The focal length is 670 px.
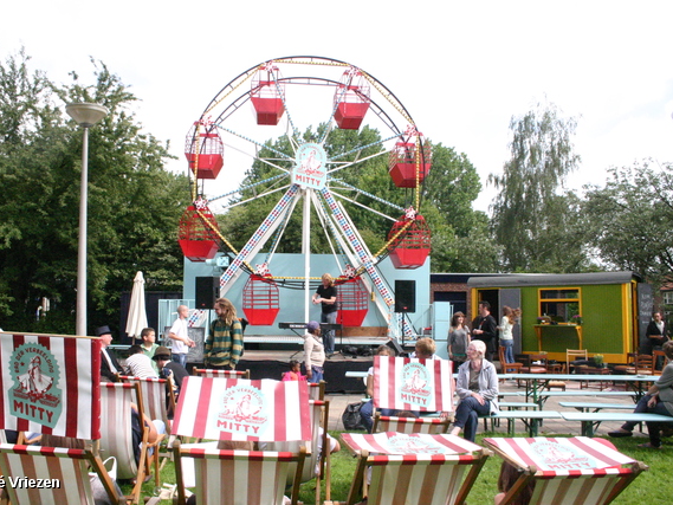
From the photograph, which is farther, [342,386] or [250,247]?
[250,247]

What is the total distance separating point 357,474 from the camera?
3.28 meters

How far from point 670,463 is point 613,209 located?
67.3ft

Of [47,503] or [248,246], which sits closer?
[47,503]

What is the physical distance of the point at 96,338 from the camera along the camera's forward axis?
307cm

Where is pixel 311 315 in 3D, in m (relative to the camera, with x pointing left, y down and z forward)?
(0.67, 1.70, 18.12)

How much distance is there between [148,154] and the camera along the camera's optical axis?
2043cm

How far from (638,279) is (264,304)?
9.14 metres

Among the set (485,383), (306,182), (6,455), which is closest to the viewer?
(6,455)

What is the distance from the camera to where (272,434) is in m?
3.48

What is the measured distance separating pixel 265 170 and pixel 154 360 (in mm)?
39785

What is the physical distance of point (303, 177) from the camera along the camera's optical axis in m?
16.7

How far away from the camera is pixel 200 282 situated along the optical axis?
1351cm

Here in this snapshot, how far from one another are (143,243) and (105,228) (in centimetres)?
437

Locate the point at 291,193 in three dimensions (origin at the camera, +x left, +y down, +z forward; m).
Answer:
(1.15, -1.51, 17.09)

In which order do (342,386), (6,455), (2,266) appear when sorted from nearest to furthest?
1. (6,455)
2. (342,386)
3. (2,266)

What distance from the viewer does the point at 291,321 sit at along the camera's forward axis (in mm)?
18745

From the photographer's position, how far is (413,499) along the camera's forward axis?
311 cm

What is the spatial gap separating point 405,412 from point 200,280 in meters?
8.33

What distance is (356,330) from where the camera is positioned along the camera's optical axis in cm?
1794

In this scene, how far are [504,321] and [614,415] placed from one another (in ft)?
21.8

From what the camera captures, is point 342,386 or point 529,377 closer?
point 529,377

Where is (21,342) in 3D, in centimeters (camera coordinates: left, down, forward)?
(152, 43, 320)
